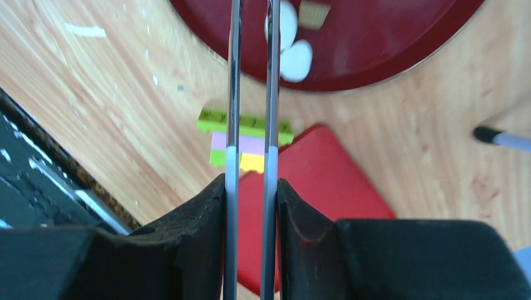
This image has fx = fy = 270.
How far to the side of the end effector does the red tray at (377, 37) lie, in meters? 0.115 to the right
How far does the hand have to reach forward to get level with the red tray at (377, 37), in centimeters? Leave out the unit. 16.4
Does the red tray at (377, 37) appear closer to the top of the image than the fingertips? yes
